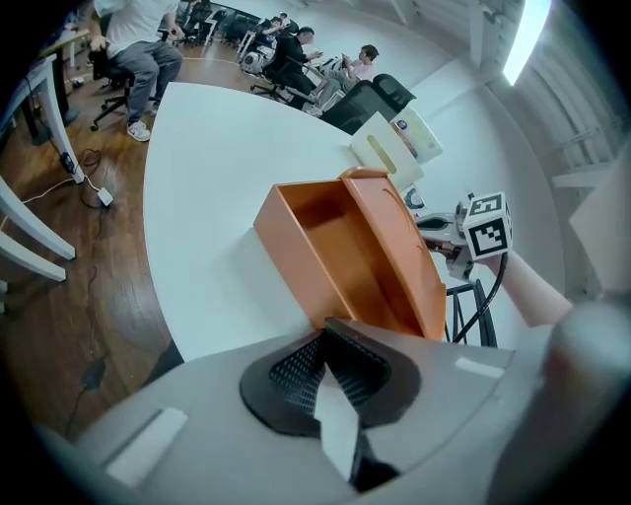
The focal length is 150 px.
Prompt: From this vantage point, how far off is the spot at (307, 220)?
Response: Roughly 0.173 metres from the viewpoint.

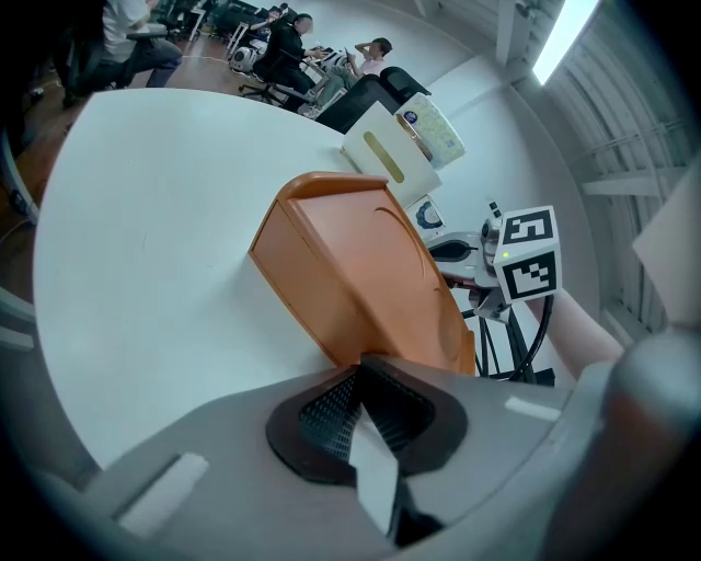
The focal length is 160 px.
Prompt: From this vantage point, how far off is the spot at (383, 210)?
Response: Roughly 0.153 metres from the viewpoint.

